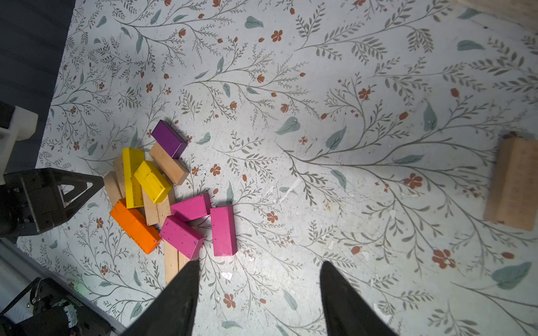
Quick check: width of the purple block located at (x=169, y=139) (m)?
Roughly 0.033 m.

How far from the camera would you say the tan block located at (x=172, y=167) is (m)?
Roughly 0.292 m.

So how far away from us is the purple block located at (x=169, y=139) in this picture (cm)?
Roughly 29.8 cm.

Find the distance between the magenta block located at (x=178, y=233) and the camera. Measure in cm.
Roughly 25.9 cm.

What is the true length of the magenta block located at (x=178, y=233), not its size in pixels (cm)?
Roughly 6.3 cm.

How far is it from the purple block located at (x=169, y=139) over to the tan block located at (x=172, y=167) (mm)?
Roughly 42 mm.

